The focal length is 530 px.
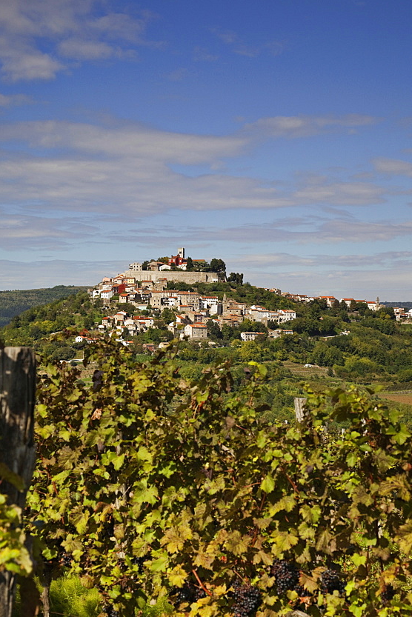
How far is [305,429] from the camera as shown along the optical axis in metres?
3.86

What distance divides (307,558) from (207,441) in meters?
1.03

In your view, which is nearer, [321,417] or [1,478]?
[1,478]

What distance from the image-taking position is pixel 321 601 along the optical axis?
3419 mm

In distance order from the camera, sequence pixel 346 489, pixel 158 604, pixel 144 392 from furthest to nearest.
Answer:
1. pixel 158 604
2. pixel 144 392
3. pixel 346 489

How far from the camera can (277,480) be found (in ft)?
11.8

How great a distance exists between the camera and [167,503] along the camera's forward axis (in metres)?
3.90

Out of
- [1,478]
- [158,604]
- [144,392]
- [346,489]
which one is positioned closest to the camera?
[1,478]

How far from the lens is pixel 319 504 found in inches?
139

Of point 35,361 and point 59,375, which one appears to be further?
point 59,375

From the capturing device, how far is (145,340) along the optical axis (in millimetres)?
77859

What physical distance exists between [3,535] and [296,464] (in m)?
2.27

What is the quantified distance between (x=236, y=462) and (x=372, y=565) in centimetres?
120

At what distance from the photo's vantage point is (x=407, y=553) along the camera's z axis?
316 cm

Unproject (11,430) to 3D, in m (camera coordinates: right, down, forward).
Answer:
(-0.86, 0.54, 2.31)

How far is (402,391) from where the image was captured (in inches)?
2897

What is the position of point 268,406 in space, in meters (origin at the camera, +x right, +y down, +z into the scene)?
(0.45, 0.72, 3.83)

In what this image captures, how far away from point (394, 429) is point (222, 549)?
4.94ft

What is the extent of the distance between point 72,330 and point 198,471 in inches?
68.5

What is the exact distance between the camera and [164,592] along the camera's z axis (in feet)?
12.5

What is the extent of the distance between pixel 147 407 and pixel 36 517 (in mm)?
1611

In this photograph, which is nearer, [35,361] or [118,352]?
[35,361]

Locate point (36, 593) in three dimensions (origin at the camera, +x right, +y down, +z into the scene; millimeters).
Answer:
(-837, 1413, 2549)
